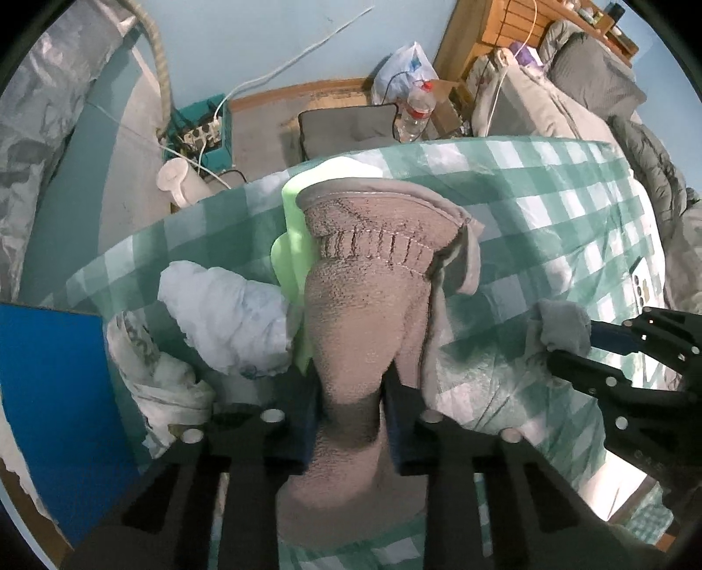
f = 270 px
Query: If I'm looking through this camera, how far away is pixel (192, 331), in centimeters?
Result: Somewhere near 12.0 centimeters.
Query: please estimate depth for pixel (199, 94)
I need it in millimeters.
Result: Its depth is about 750 millimeters.
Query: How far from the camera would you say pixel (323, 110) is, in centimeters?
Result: It's 64.1 centimeters away.
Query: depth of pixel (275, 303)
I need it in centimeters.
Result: I'd estimate 12.7 centimeters.
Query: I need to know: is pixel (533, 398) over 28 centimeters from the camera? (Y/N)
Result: N
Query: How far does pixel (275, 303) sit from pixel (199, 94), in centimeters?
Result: ~119.5 centimeters
